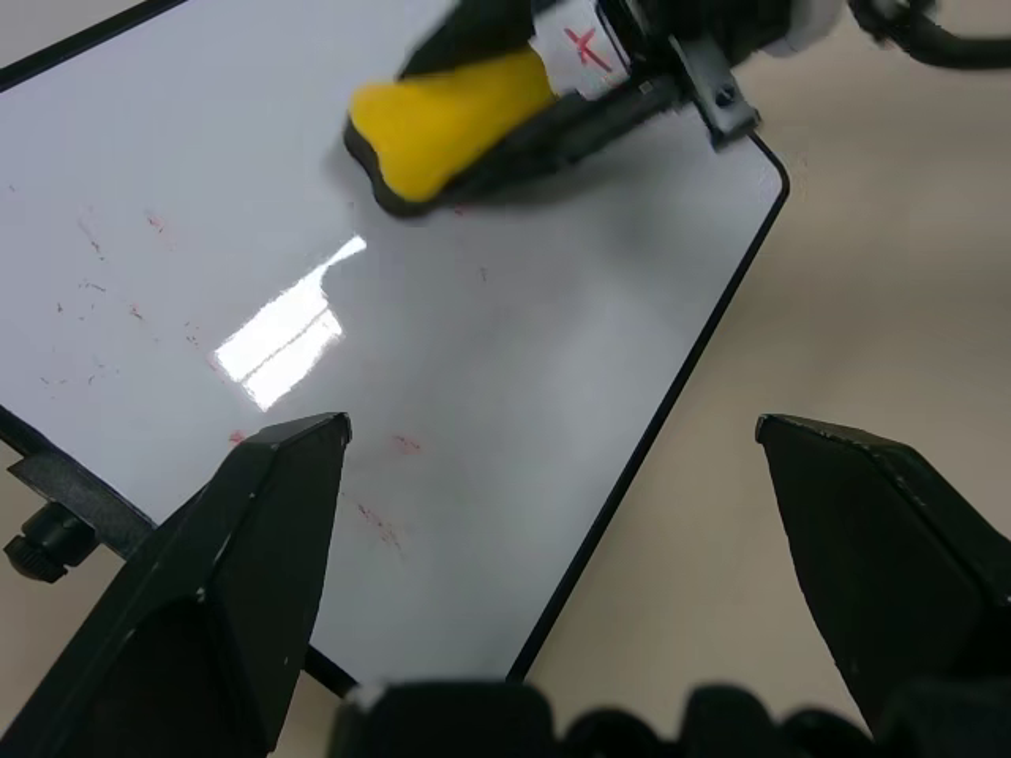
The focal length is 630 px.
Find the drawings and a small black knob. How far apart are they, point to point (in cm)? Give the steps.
Drawings: pixel (387, 523), depth ~ 15.6 cm
Small black knob: pixel (49, 545), depth ~ 11.4 cm
Offset across the image ~ 5.5 cm
Depth offset = 15.6 - 11.4 = 4.2 cm
Straight-line distance = sqrt(offset across the image**2 + depth offset**2) = sqrt(5.5**2 + 4.2**2) = 6.9 cm
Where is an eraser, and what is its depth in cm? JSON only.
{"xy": [452, 127], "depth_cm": 17.9}
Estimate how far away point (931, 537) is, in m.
0.065
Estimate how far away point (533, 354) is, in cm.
19.2
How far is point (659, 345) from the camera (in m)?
0.214
